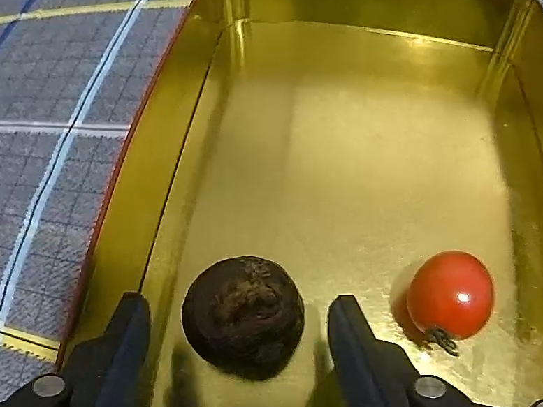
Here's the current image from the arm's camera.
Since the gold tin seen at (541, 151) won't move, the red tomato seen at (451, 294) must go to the right in the image to meet it.
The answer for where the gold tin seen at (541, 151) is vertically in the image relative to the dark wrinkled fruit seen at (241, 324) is up.
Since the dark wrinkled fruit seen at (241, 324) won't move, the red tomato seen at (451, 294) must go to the left in the image to meet it.
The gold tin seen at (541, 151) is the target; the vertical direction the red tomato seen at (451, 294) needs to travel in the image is up.
